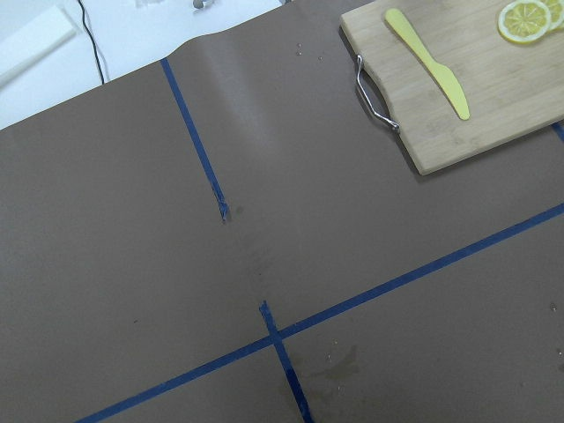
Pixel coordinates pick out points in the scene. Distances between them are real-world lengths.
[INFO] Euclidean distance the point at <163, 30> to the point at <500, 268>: 24.9 in.
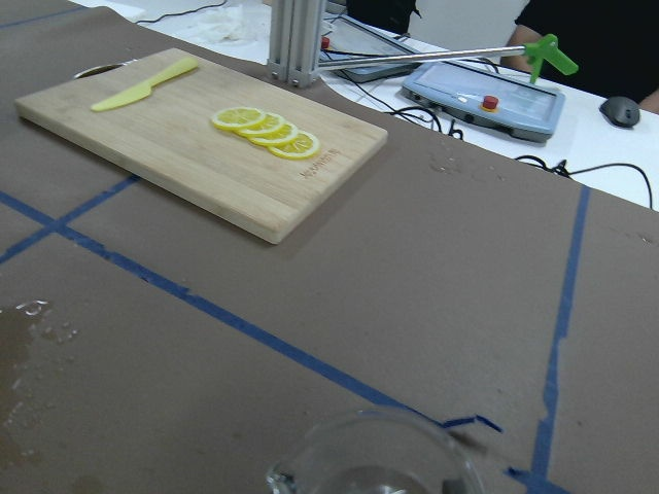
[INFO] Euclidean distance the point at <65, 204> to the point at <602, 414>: 17.7 in.
